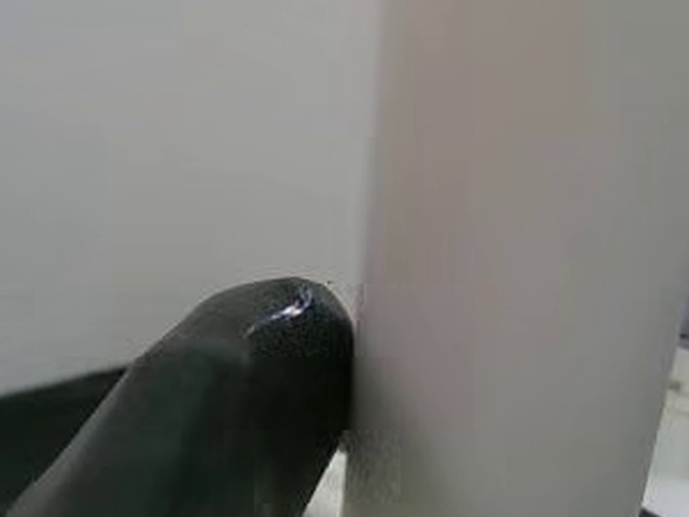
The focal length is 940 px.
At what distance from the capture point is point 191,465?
6.8 centimetres

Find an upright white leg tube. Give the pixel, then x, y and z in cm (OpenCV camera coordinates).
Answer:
(577, 156), at (1.9, -0.8, 7.4)

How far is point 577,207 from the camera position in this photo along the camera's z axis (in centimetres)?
7.5

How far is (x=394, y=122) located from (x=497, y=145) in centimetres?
1.1

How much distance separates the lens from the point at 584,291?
7.7 centimetres

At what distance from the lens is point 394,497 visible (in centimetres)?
9.3

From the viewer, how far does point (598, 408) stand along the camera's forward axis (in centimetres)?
8.1

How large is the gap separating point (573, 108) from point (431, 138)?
13 mm

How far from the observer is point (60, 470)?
0.067m

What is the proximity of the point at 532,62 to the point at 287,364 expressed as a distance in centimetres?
3.7

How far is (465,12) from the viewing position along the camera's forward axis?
0.077 metres

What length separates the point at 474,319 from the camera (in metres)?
0.080

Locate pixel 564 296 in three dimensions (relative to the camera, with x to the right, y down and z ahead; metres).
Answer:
(0.019, 0.003, 0.077)

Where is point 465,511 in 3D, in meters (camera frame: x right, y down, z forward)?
(0.011, 0.024, 0.086)
